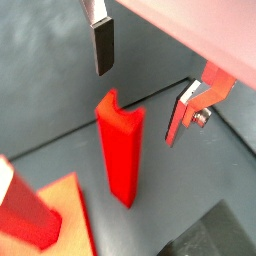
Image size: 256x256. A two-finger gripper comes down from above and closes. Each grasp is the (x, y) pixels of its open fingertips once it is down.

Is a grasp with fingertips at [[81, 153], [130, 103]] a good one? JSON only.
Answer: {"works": true}

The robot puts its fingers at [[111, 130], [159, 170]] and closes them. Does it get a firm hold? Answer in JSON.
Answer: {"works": false, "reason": "finger_hits_object"}

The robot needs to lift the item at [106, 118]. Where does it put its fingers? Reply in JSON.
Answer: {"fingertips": [[89, 114], [158, 158]]}

